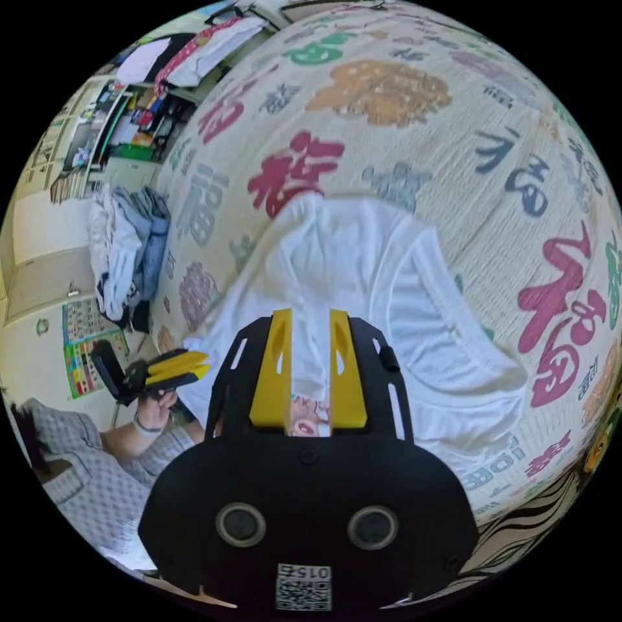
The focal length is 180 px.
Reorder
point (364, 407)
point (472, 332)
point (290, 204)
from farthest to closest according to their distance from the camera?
point (290, 204) → point (472, 332) → point (364, 407)

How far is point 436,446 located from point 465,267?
0.19 metres

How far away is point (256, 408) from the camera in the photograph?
2.43 inches

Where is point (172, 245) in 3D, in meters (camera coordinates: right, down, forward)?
(-0.290, -0.145, 0.291)

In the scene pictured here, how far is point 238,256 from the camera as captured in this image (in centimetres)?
21.4

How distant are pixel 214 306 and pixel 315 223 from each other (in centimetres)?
19.7

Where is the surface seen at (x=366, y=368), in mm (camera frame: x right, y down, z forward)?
(24, 24, 77)

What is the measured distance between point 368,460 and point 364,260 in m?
0.14

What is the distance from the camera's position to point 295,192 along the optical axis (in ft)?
0.53

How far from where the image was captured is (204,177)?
21.7 cm

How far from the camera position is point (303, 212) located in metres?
0.16

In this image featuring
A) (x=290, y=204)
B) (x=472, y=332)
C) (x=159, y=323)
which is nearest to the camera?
(x=472, y=332)

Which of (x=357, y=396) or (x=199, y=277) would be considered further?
(x=199, y=277)

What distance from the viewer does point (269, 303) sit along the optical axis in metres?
0.20

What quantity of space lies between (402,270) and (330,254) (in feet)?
0.21

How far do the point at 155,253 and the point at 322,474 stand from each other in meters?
0.47

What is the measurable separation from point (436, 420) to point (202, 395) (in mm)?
458

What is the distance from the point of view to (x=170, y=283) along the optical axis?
319 mm

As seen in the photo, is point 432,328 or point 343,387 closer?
point 343,387

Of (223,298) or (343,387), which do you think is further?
(223,298)

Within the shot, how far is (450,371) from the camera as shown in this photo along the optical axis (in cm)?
13.0

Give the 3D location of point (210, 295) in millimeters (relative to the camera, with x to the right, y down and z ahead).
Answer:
(-159, -31, 255)

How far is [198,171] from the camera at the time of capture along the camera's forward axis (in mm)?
220
